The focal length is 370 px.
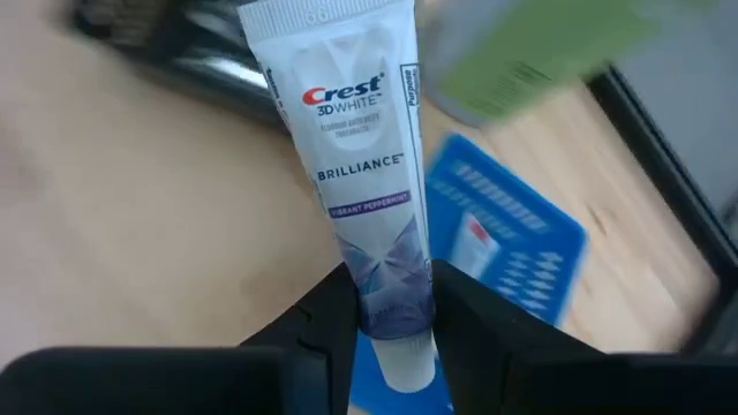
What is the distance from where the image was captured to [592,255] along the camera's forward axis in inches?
12.21

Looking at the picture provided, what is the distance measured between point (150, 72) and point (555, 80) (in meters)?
0.242

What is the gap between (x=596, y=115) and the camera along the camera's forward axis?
1.112 feet

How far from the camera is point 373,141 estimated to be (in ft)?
0.223

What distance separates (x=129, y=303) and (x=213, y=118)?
0.116 m

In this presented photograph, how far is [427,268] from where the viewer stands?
0.284 ft

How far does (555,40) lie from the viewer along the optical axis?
0.639 feet

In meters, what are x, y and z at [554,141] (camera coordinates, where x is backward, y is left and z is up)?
(-0.318, -0.161, 0.059)

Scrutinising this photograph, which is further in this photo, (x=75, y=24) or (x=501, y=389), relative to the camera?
(x=75, y=24)

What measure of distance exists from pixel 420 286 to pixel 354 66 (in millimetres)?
50

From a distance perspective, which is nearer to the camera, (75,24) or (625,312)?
(75,24)

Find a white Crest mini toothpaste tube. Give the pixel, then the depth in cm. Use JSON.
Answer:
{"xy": [352, 151], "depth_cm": 6.9}

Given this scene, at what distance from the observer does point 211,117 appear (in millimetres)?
231

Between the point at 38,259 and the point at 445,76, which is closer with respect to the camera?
the point at 38,259

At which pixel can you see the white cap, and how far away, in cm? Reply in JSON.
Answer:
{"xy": [406, 368], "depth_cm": 9.9}

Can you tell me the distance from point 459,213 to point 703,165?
28.1cm

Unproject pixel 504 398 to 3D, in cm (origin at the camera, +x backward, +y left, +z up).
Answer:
(-6.1, -2.3, -3.1)

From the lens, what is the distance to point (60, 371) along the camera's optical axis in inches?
1.33

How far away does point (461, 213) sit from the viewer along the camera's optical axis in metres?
0.265
